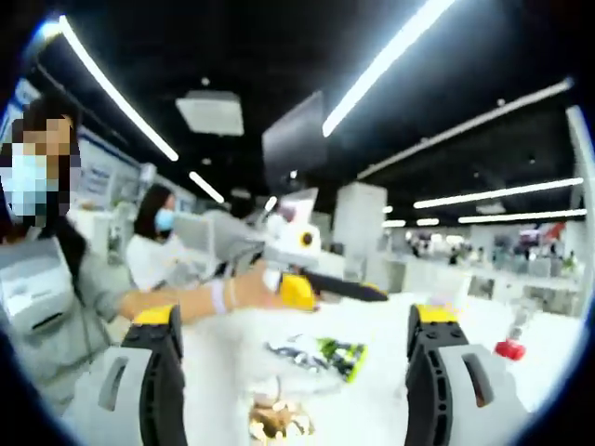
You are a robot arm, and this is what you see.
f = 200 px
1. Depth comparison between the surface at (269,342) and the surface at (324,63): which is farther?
surface at (324,63)
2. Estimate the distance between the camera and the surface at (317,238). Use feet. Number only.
1.1
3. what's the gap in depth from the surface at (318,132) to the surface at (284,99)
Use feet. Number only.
5.7
